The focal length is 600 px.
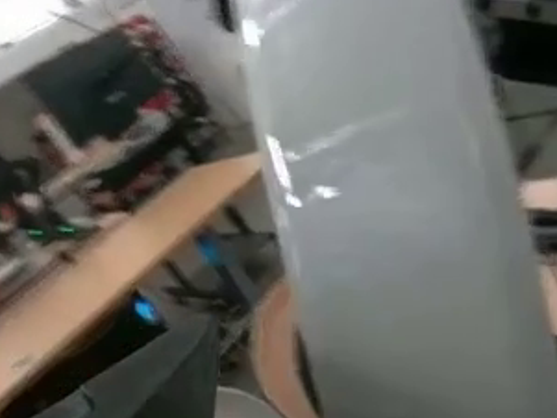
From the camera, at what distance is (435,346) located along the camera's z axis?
0.07 metres

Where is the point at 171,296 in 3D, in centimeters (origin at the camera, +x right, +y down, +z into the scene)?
(-60.8, 50.3, 342.2)

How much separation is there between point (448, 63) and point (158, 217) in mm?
2397

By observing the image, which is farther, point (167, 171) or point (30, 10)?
point (30, 10)

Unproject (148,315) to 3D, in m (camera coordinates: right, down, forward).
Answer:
(-0.581, 0.481, 2.704)

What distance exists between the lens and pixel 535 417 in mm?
69

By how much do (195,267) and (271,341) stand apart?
2.82 m

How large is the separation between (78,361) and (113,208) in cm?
95.9

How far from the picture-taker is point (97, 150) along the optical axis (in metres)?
3.16

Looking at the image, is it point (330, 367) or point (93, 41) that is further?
point (93, 41)

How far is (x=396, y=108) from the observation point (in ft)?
0.25

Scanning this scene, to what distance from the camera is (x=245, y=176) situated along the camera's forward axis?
2233 mm

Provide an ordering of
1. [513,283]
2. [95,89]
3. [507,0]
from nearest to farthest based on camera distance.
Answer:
1. [513,283]
2. [507,0]
3. [95,89]

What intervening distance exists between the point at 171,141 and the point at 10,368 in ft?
5.22

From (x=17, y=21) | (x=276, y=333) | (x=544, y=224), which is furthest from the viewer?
(x=17, y=21)

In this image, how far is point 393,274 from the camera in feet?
0.25

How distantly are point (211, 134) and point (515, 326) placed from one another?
10.538 feet

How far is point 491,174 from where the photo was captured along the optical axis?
70 millimetres

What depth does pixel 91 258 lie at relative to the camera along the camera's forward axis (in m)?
2.41

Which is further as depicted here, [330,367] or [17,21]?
[17,21]

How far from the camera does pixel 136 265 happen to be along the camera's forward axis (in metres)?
2.02

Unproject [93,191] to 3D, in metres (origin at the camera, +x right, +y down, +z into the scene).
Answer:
(-0.950, -0.087, 3.130)

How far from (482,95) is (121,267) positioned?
2093 mm
